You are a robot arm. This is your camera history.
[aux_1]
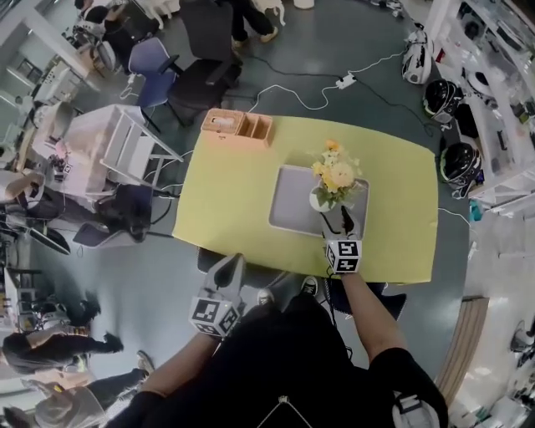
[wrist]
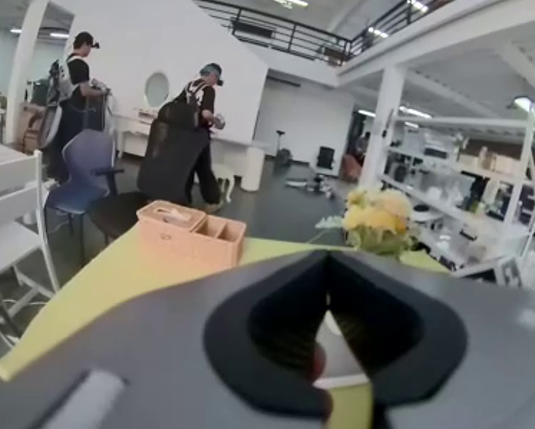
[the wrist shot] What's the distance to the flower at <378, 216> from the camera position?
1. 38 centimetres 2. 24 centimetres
1
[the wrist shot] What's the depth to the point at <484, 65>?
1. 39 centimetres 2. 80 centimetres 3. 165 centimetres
3
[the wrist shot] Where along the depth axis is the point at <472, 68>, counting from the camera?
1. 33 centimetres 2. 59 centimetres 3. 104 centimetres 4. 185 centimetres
4
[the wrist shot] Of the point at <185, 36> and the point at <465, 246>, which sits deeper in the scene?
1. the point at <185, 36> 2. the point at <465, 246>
1
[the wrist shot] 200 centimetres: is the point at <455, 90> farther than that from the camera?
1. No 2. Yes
2
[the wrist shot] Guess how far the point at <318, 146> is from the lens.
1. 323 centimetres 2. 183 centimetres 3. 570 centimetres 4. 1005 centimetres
3
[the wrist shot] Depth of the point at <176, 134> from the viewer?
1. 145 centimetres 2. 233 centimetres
1
